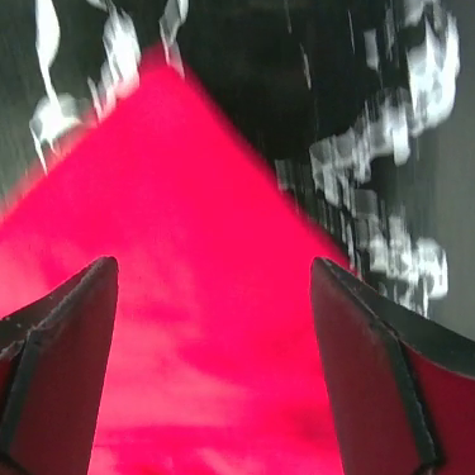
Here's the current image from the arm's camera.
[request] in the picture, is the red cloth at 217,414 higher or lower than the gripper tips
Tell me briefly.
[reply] In the picture, the red cloth at 217,414 appears lower than the gripper tips.
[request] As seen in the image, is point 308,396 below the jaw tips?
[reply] Yes.
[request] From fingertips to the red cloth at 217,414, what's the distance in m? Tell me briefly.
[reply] From the end effector fingertips to the red cloth at 217,414 it is 0.098 m.
